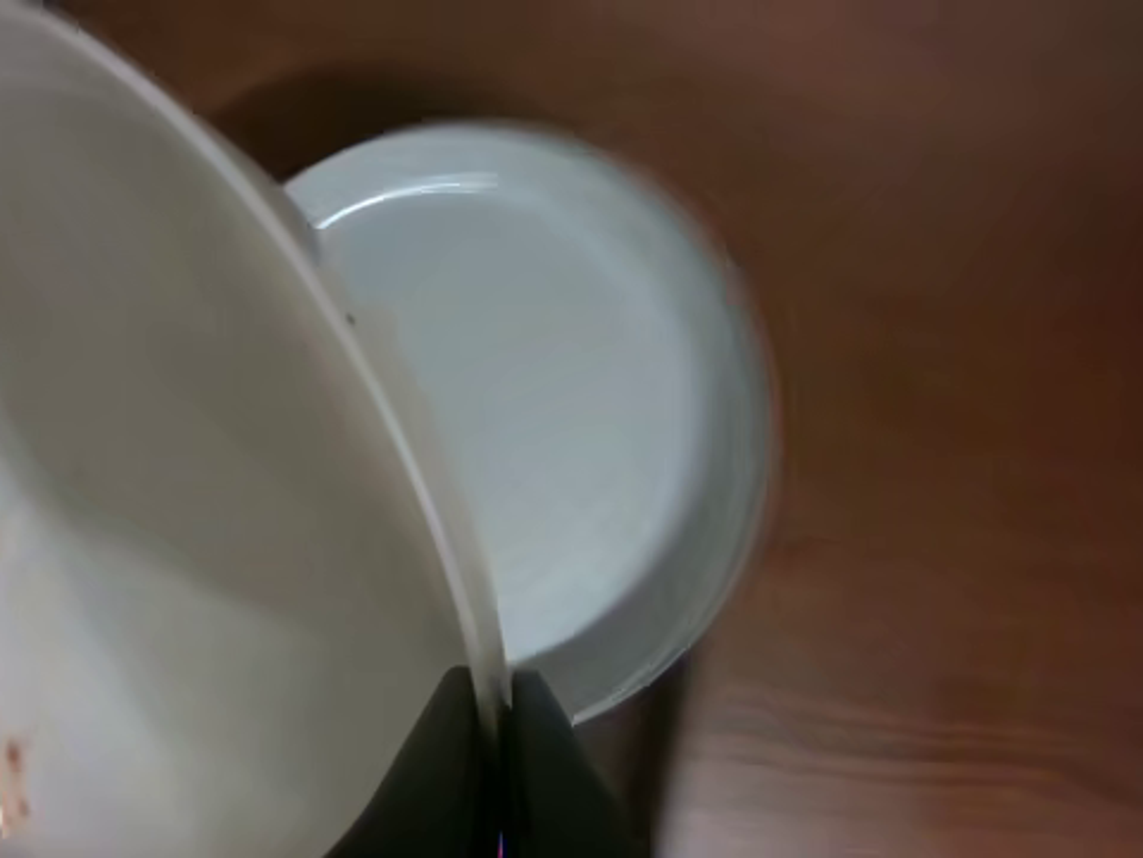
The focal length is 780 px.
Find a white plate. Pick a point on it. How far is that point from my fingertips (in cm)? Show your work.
Where the fingertips would meet: pixel (489, 710), depth ≈ 9.5 cm
White plate: pixel (536, 284), depth ≈ 26.1 cm
Ahead = object depth − fingertip depth = 26.1 − 9.5 = 16.6 cm
Right of the fingertips ≈ 1.6 cm
Down from the fingertips ≈ -8.2 cm
Total distance = √(ahead² + right² + down²) = √(16.6² + 1.6² + (-8.2)²) = 18.6 cm
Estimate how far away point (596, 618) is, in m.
0.26
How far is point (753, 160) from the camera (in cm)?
31.0
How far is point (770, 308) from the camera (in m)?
0.30
